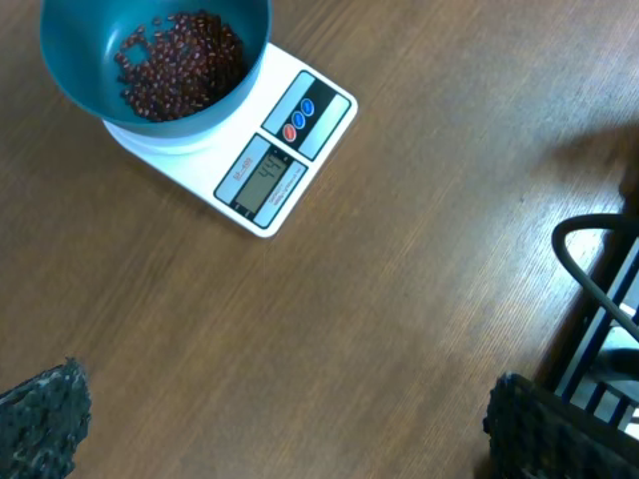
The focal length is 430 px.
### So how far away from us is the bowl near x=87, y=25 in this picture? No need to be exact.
0.35 meters

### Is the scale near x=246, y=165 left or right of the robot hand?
Left

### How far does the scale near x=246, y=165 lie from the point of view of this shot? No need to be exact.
0.38 meters

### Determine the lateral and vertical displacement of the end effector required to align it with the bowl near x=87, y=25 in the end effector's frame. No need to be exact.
0.17 meters left, 0.08 meters up

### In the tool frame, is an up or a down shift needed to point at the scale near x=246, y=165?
Down

